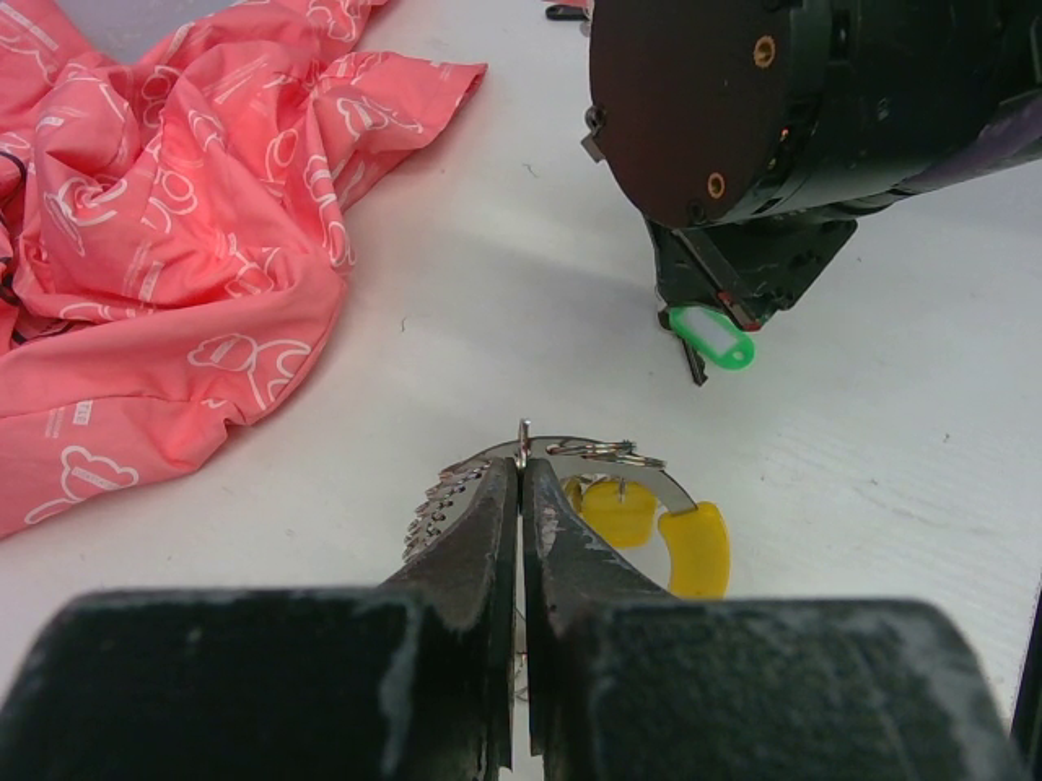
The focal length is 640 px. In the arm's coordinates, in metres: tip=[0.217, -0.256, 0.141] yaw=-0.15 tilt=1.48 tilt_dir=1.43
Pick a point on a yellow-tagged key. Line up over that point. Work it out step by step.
Yellow-tagged key: at (696, 532)
Spot straight below the gripper: (578, 616)
Gap right in the picture ≈ 0.041 m
Gap up in the picture ≈ -0.005 m (as if seen from straight overhead; perspective puts the point's pixel above the landing spot)
Picture right, in the arm's axes = (cos(yaw), sin(yaw)) = (cos(-0.15), sin(-0.15)) = (0.989, -0.149)
Picture up, in the arm's axes = (-sin(yaw), cos(yaw)) = (0.149, 0.989)
Move = gap right × picture right + gap up × picture up = 0.041 × (0.989, -0.149) + (-0.005) × (0.149, 0.989) = (0.040, -0.011) m
New position = tip + move = (0.217, -0.256) + (0.040, -0.011) = (0.257, -0.267) m
Distance to move = √(0.040² + (-0.011)²) = 0.041 m
Lined up before moving (within 0.02 m)? 0.041 ≥ 0.02, so no
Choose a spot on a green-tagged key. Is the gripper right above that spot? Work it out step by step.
Green-tagged key: at (707, 329)
Spot straight below the gripper: (578, 616)
Gap right in the picture ≈ 0.071 m
Gap up in the picture ≈ 0.130 m
Picture right, in the arm's axes = (cos(yaw), sin(yaw)) = (cos(-0.15), sin(-0.15)) = (0.989, -0.149)
Picture up, in the arm's axes = (-sin(yaw), cos(yaw)) = (0.149, 0.989)
Move = gap right × picture right + gap up × picture up = 0.071 × (0.989, -0.149) + 0.130 × (0.149, 0.989) = (0.090, 0.118) m
New position = tip + move = (0.217, -0.256) + (0.090, 0.118) = (0.307, -0.138) m
Distance to move = √(0.090² + 0.118²) = 0.148 m
Lined up (within 0.02 m)? 0.148 ≥ 0.02, so no
